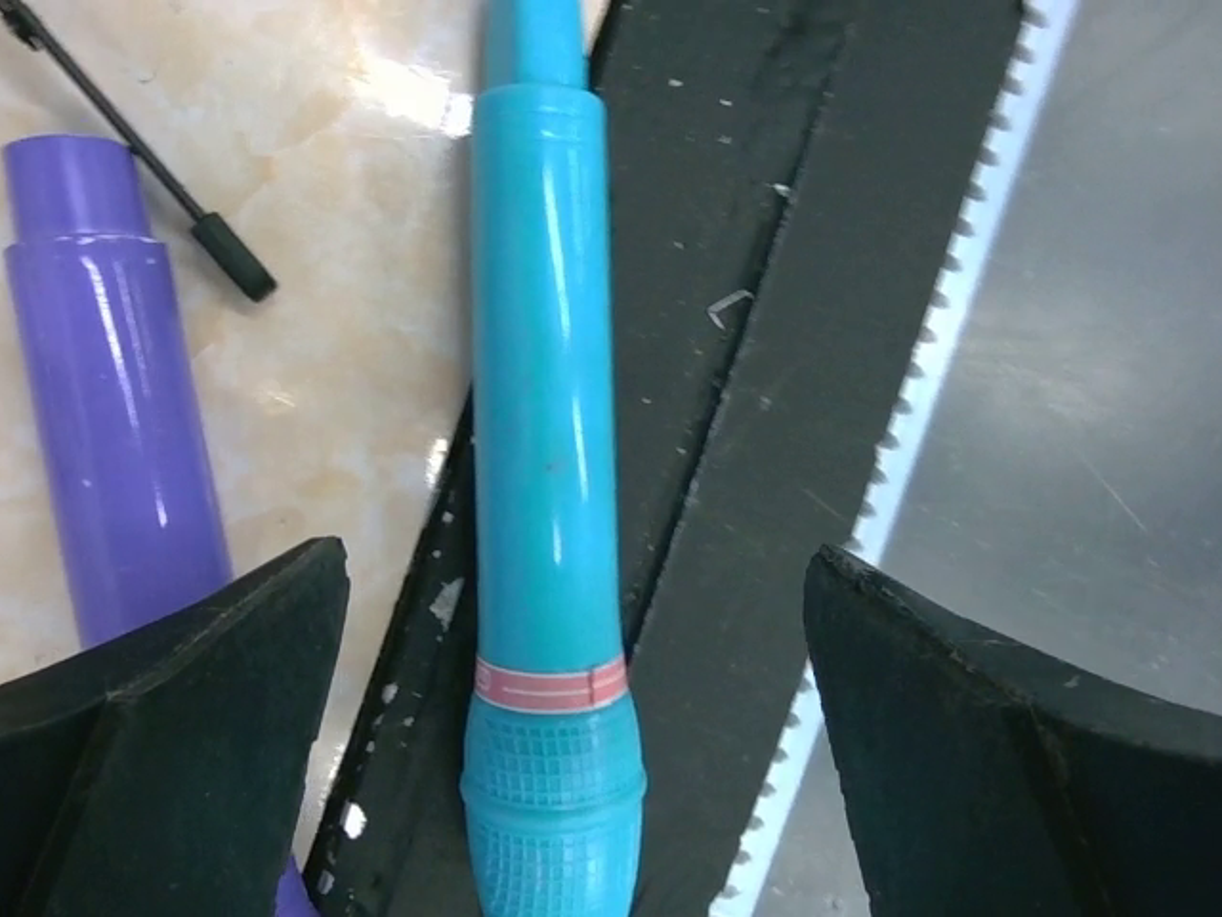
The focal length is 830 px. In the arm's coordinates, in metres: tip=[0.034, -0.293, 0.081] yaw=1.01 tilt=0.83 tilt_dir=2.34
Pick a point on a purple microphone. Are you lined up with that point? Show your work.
Purple microphone: at (90, 266)
Going straight down, the gripper lands at: (524, 531)
Gap right in the image ≈ -0.087 m
Gap up in the image ≈ 0.056 m
Image right, in the arm's axes = (cos(yaw), sin(yaw)) = (cos(1.01), sin(1.01)) = (0.532, 0.847)
Image up, in the arm's axes = (-sin(yaw), cos(yaw)) = (-0.847, 0.532)
Move = gap right · image right + gap up · image up = -0.087 · (0.532, 0.847) + 0.056 · (-0.847, 0.532) = (-0.094, -0.044) m
Goal = tip + move = (0.034, -0.293) + (-0.094, -0.044) = (-0.060, -0.337) m
Length of the move = √((-0.094)² + (-0.044)²) = 0.104 m
Lined up (within 0.02 m)? 0.104 ≥ 0.02, so no
